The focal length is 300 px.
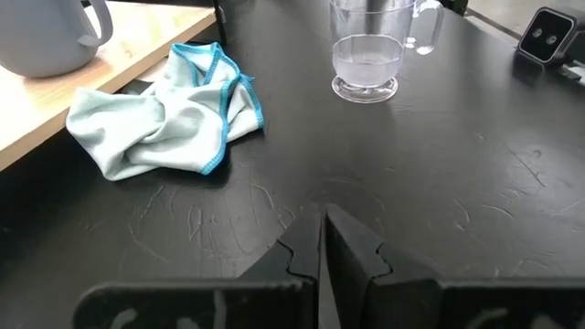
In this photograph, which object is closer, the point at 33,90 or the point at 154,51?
the point at 33,90

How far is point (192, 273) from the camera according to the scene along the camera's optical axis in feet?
0.58

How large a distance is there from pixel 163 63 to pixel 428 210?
11.77 inches

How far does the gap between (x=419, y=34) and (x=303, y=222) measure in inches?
15.54

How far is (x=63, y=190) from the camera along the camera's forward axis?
0.23m

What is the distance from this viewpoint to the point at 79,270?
7.13 inches

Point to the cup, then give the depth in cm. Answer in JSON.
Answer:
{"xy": [371, 55], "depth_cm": 25.9}

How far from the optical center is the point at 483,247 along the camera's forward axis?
175 millimetres

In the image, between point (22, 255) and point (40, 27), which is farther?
point (40, 27)

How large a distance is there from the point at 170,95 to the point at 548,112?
0.33 metres

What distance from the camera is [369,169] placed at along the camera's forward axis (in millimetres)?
226

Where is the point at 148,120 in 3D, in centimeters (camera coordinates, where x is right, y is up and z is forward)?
(-12.2, 4.0, 24.6)

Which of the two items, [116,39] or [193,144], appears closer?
[193,144]

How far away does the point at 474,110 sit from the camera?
0.27 meters

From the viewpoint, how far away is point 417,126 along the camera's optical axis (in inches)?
10.13

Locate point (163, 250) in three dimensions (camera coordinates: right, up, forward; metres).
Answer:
(-0.084, -0.053, 0.188)

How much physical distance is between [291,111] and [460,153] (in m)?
0.15

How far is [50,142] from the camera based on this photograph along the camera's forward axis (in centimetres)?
27.5
